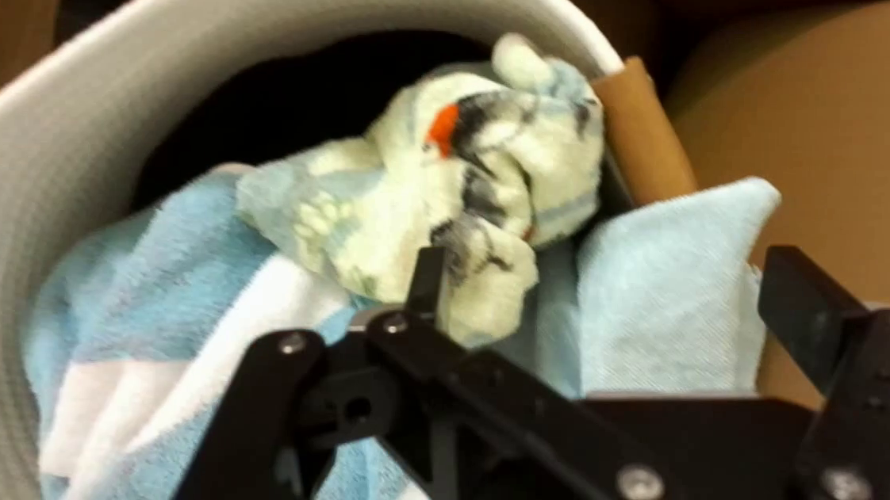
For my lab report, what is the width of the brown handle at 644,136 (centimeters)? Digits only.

2.9

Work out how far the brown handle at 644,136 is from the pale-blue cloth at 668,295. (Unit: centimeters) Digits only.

7.2

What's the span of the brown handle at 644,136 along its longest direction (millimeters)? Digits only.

60

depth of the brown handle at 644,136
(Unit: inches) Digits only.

10.1

